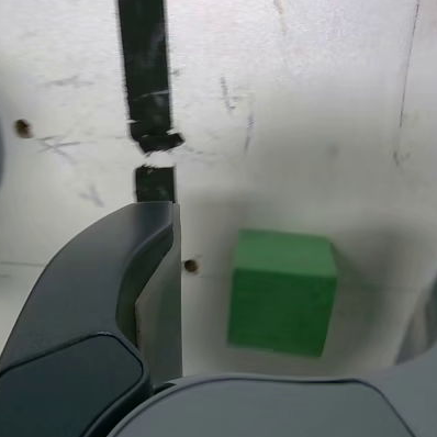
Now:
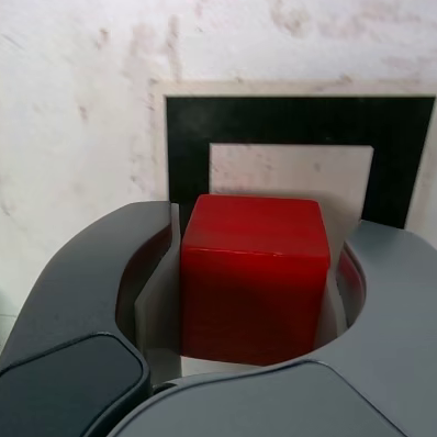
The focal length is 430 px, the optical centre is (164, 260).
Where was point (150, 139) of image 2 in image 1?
out of view
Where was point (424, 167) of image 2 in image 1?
out of view
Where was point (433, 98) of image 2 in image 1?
out of view
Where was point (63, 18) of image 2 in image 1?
out of view
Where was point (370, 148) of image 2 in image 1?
out of view
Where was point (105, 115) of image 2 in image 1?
out of view
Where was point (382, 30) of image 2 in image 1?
out of view
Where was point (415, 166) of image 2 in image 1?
out of view
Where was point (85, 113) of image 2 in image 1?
out of view
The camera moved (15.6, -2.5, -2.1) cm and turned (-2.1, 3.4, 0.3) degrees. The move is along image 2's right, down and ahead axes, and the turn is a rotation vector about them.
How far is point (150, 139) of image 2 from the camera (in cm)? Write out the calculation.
In image 1: out of view, so can't triangulate
Estimated depth ≈ 17.0 cm
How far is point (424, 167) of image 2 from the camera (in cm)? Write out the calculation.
In image 1: out of view, so can't triangulate
Estimated depth ≈ 15.8 cm
